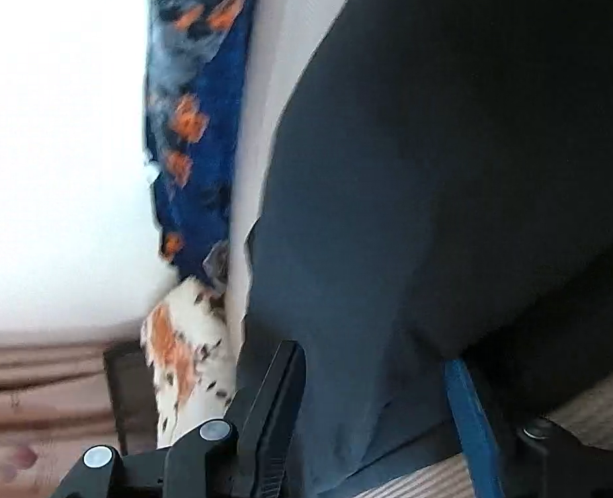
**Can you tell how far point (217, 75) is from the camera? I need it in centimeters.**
50.5 centimeters.

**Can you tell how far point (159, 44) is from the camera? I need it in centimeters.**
48.2 centimeters.

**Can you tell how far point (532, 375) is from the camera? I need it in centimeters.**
9.9 centimeters.

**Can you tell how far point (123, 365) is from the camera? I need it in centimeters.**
120.5 centimeters.

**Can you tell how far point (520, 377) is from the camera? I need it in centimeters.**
10.3 centimeters.

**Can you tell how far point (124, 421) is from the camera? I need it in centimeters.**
114.6 centimeters.

